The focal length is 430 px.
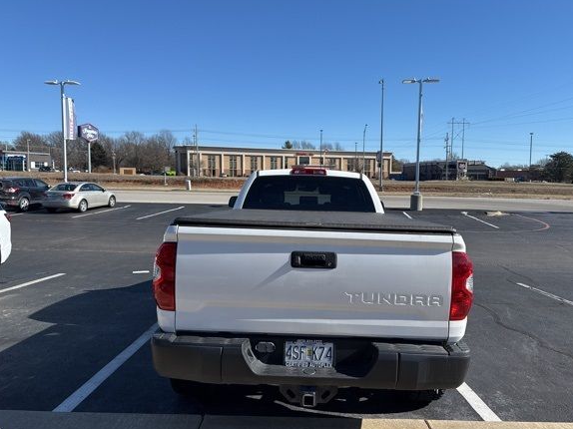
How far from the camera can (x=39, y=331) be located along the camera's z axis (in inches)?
208

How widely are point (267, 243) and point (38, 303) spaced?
5272mm

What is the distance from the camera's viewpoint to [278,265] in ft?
8.89

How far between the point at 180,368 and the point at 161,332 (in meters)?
0.27

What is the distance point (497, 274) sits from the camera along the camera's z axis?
909cm

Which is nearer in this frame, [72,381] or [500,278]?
[72,381]

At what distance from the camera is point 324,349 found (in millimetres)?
2785

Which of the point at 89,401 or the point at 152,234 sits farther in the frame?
the point at 152,234

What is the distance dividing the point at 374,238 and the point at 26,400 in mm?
3172

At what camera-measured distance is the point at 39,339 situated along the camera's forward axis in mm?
5015

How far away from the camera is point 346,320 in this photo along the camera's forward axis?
9.00 feet

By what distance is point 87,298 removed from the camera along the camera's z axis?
6793 millimetres

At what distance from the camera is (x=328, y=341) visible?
9.13 feet

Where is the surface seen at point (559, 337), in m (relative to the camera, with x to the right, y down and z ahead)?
(3.37, 1.52, 5.26)

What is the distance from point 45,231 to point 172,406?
13825 millimetres

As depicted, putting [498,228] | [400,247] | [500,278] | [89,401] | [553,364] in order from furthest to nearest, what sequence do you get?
1. [498,228]
2. [500,278]
3. [553,364]
4. [89,401]
5. [400,247]

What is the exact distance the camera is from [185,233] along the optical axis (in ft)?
8.94

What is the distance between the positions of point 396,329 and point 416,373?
0.28 meters

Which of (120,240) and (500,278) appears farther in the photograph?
(120,240)

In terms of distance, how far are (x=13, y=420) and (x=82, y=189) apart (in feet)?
67.1

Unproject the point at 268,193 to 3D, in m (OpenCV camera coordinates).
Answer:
(-0.23, -0.28, 5.57)

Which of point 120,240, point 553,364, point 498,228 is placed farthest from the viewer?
point 498,228

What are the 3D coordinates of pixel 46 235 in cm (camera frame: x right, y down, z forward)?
(-777, 69, 1429)
